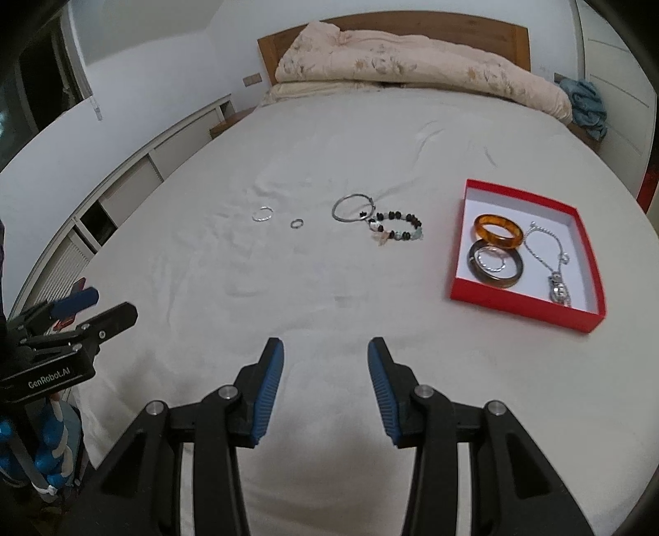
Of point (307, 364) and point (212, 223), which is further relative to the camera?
point (212, 223)

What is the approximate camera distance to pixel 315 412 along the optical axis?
0.691ft

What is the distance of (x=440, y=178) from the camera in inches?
15.75

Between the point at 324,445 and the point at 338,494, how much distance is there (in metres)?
0.050

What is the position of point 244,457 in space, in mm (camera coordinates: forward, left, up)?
(190, 79, -173)

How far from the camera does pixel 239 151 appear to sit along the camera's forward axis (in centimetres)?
73.6

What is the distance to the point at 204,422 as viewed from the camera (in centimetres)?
6.2

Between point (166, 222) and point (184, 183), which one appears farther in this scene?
point (184, 183)

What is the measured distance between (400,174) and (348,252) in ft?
0.708

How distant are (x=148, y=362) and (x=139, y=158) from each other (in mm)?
1454

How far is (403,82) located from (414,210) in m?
1.090

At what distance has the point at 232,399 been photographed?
7.3 centimetres

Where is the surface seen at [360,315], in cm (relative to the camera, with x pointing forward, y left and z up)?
(26.8, -3.6, -4.1)

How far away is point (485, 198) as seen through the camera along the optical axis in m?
0.326

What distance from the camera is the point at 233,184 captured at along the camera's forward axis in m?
0.556

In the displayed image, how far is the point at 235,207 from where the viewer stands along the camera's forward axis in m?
0.476

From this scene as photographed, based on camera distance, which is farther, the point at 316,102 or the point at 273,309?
the point at 316,102

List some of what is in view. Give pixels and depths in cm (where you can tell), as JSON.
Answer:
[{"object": "red tray", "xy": [523, 313], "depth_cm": 20.9}, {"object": "amber bangle", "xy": [498, 230]}, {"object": "beaded bracelet", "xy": [398, 226]}]
